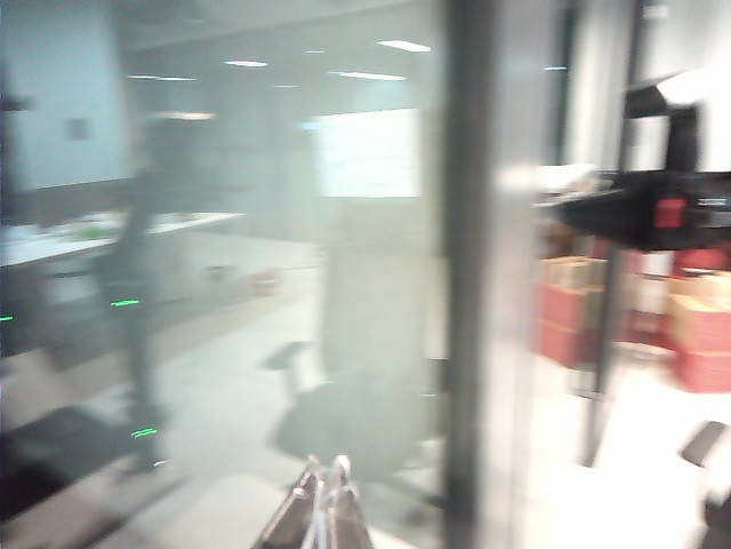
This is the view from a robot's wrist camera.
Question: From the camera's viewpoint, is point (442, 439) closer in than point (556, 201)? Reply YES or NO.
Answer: NO

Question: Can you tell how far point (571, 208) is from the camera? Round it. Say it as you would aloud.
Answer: forty-one centimetres

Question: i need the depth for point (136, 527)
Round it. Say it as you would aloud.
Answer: ninety-five centimetres

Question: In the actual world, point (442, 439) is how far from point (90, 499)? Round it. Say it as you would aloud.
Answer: seventy centimetres

